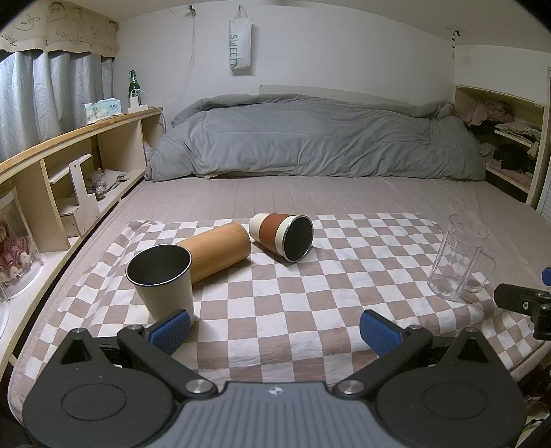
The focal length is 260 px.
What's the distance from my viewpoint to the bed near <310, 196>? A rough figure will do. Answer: 92 centimeters.
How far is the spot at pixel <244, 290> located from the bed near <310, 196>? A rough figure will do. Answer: 61 centimeters.
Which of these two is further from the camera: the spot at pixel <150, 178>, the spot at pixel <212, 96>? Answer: The spot at pixel <212, 96>.
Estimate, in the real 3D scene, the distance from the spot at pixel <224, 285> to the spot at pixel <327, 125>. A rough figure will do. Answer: 104 centimeters.
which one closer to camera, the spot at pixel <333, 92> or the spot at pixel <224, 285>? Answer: The spot at pixel <224, 285>.
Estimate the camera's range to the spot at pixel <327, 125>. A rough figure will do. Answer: 113 centimeters.
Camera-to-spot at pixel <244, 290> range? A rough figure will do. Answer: 40 centimeters.
